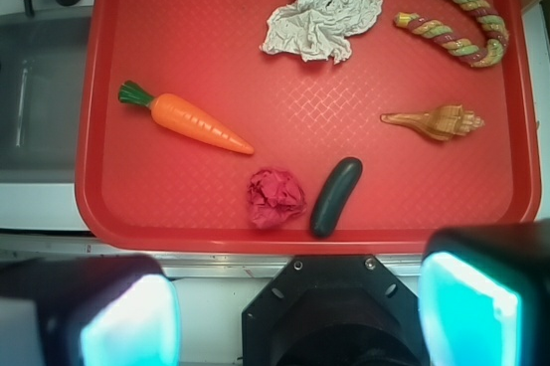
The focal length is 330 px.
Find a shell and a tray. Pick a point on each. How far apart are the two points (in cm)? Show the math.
Shell: pixel (440, 122), depth ≈ 27.3 cm
Tray: pixel (139, 0), depth ≈ 30.8 cm
Difference in the image plane ≈ 29.9 cm
Depth difference = 30.8 - 27.3 = 3.5 cm
Straight-line distance = √(difference in the image plane² + depth difference²) = √(29.9² + 3.5²) = 30.1 cm
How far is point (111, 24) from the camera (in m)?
0.302
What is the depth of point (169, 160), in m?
0.290
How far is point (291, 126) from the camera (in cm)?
29.4
